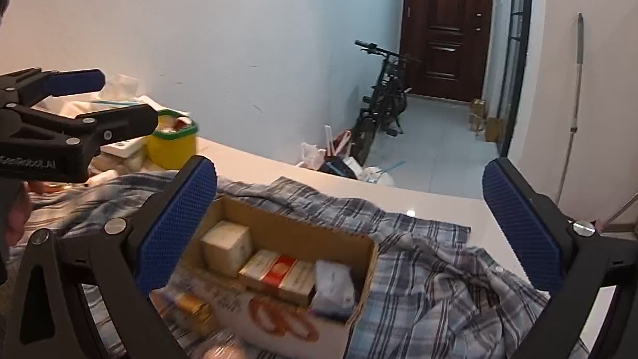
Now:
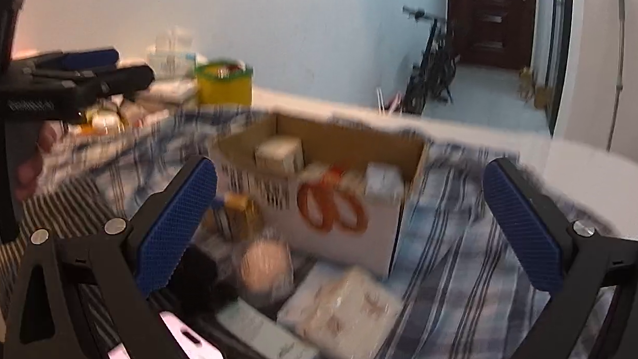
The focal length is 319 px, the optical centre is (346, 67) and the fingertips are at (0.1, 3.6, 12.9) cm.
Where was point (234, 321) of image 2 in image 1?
out of view
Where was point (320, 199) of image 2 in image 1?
[270, 313]
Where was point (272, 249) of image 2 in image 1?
[228, 353]
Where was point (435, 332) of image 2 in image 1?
out of view
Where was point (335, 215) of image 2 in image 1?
[287, 327]
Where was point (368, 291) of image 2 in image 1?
out of view
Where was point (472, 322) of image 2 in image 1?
out of view
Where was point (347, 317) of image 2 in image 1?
out of view
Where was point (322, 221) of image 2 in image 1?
[274, 328]
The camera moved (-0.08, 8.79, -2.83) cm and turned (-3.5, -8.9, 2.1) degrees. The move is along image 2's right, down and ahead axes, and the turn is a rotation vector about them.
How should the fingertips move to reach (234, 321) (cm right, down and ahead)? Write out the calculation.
Same point in image 1: out of view, so can't triangulate
Estimated depth ~ 16.7 cm
Right of the camera ~ -8.2 cm
Down from the camera ~ 18.7 cm
Offset = (right, down, depth) - fingertips = (-8.2, 18.7, 16.7) - (0.1, 3.6, 12.9) = (-8.3, 15.1, 3.8) cm
Between the fingers? no
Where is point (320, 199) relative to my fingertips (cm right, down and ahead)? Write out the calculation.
Same point in image 1: (270, 313)
Lens distortion: too large to triangulate
Estimated depth ~ 25.4 cm
Right of the camera ~ -2.3 cm
Down from the camera ~ 11.3 cm
Offset = (right, down, depth) - fingertips = (-2.3, 11.3, 25.4) - (0.1, 3.6, 12.9) = (-2.4, 7.7, 12.5) cm
Between the fingers? no
